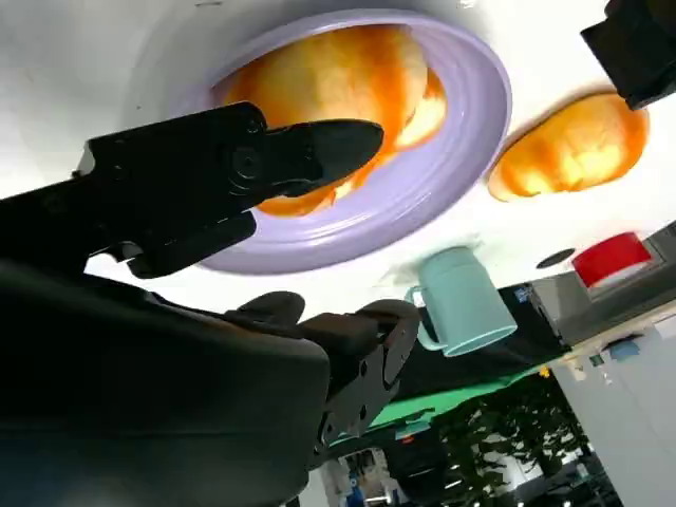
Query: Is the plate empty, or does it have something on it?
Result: It has something on it.
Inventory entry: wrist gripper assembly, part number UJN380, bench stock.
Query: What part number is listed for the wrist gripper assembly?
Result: The part number listed is UJN380.
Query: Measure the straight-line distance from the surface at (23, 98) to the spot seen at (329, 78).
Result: 0.116 meters
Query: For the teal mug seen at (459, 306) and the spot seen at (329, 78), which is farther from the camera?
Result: The teal mug
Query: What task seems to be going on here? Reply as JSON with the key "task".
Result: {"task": "moving bread onto or off a plate with a robot gripper"}
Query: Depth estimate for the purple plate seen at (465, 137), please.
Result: 0.246 meters
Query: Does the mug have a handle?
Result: Yes, it does.
